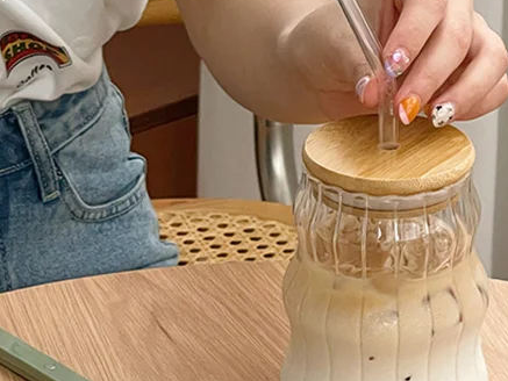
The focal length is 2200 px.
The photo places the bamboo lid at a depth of 92.8 cm.
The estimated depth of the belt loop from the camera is 119.6 cm.
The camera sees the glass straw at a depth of 97.4 cm.
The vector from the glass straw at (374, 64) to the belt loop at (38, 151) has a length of 29.0 cm.
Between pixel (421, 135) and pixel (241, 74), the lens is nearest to pixel (421, 135).
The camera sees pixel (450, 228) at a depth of 95.2 cm.
